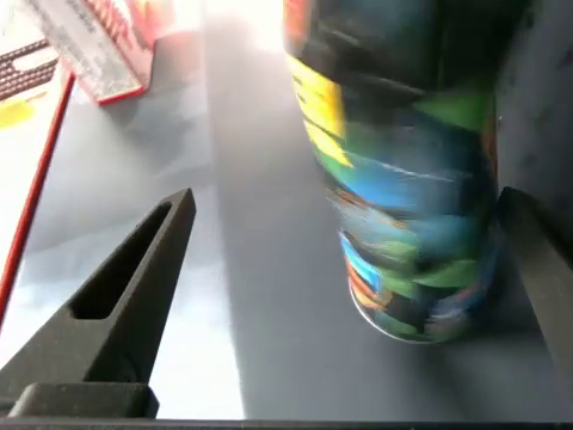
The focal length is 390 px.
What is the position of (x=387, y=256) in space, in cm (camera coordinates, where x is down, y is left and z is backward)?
(1.3, -3.2, -12.3)

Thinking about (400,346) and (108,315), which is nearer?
(108,315)

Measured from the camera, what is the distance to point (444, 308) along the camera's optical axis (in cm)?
14.4

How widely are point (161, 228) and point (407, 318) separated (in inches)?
4.10

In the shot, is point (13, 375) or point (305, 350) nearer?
point (13, 375)

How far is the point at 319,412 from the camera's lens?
0.179 m

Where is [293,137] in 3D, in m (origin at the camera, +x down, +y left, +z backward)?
(-0.057, -0.005, -0.289)

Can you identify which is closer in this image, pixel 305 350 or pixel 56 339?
pixel 56 339

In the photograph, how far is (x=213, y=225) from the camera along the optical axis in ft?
0.853

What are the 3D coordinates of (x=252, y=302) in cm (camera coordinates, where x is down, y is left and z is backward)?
(4.9, 1.8, -22.0)

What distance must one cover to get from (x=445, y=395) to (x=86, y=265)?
222 mm

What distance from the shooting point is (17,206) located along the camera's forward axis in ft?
1.012

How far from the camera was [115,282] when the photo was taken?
0.293 feet

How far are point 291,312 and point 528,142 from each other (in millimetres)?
143

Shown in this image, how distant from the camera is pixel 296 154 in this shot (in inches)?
10.97

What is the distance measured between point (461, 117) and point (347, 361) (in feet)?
0.465

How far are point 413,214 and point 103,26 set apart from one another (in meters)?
0.306

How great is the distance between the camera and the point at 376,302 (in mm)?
156

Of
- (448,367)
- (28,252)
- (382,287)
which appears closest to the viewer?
(382,287)

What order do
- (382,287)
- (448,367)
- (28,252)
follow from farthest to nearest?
(28,252) > (448,367) > (382,287)

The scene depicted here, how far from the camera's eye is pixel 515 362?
0.167 metres

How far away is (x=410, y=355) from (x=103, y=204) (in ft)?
0.751

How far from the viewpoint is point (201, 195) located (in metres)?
0.277
